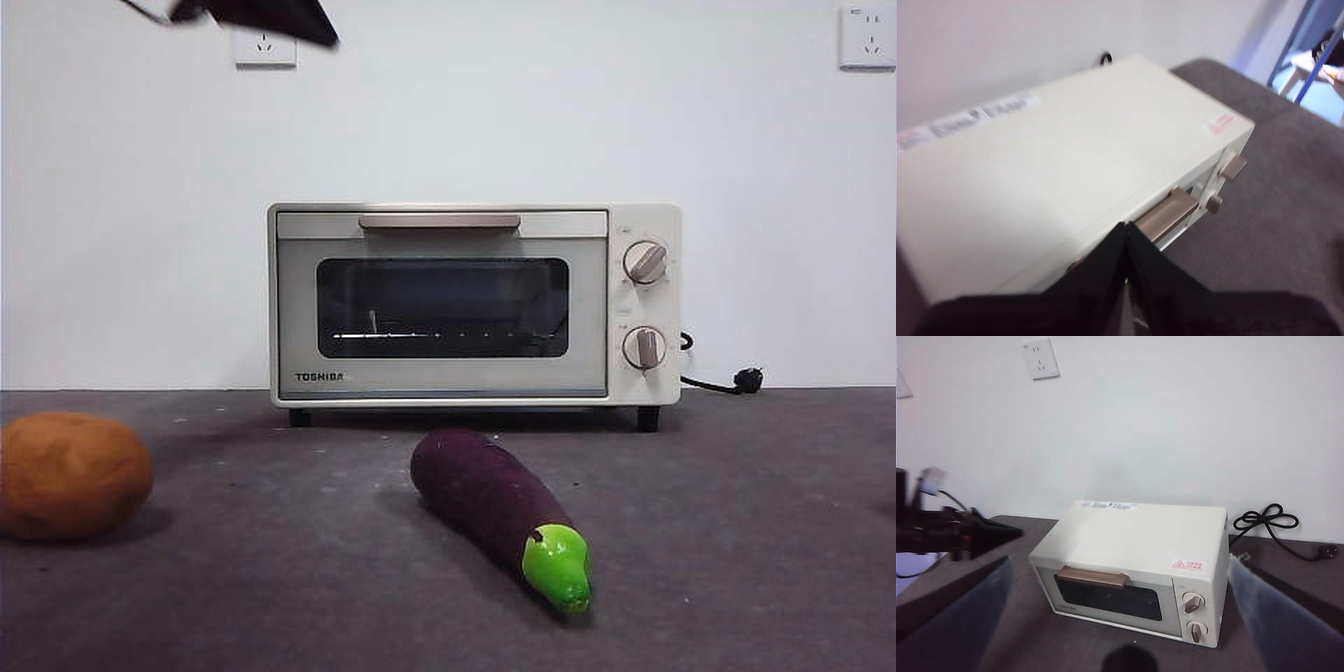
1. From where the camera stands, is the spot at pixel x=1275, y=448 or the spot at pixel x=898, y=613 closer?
The spot at pixel x=898, y=613
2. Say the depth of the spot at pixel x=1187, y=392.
0.709 metres
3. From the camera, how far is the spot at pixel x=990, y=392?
0.903 metres
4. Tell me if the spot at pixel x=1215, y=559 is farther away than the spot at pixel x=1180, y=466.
No
